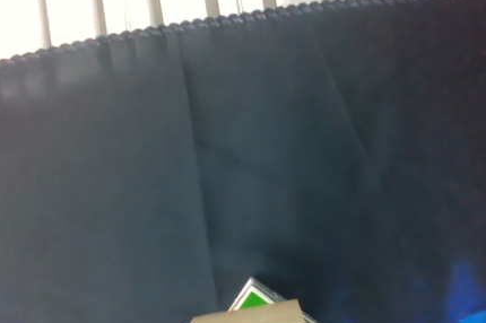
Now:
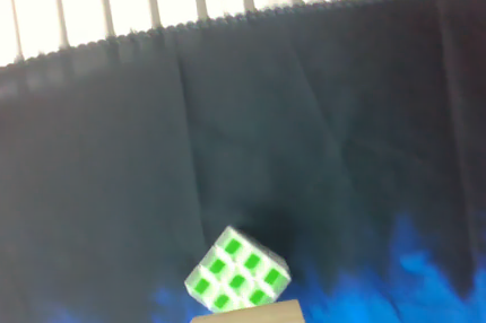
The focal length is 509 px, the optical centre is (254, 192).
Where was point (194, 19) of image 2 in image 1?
[203, 17]
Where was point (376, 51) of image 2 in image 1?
[423, 58]
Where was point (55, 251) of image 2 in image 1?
[26, 297]
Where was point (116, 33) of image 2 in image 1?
[108, 32]
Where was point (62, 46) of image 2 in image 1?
[43, 48]
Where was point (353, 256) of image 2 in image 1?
[395, 310]
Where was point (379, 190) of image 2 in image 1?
[427, 227]
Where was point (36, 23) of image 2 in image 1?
[13, 21]
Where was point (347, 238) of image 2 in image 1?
[388, 287]
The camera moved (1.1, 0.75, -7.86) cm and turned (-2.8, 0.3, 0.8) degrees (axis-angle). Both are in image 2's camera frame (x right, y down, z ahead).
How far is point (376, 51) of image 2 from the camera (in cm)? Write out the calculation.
Same point in image 1: (423, 58)
Lens distortion: small
Corrected for the turn = (423, 58) rotated by (2.8, -0.3, -0.8) degrees = (420, 29)
Parallax in x = 420 − 376 = 44 px
Pixels from centre = 420 − 254 = 166 px
Depth = (focal length × move right − pixels from centre × move ahead) ÷ parallax = (509 × 1.1 − 166 × (-7.86)) ÷ 44 = (559.9 − (-1304.76)) ÷ 44 = 1864.66 ÷ 44 = 42.4 cm
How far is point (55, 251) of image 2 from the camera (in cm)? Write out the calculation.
Same point in image 1: (26, 297)
Lens distortion: small
Corrected for the turn = (26, 297) rotated by (2.8, -0.3, -0.8) degrees = (26, 275)
Parallax in x = 26 − 55 = -29 px
Pixels from centre = 26 − 254 = -228 px
Depth = (focal length × move right − pixels from centre × move ahead) ÷ parallax = (509 × 1.1 − (-228) × (-7.86)) ÷ (-29) = (559.9 − 1792.08) ÷ (-29) = -1232.18 ÷ (-29) = 42.5 cm
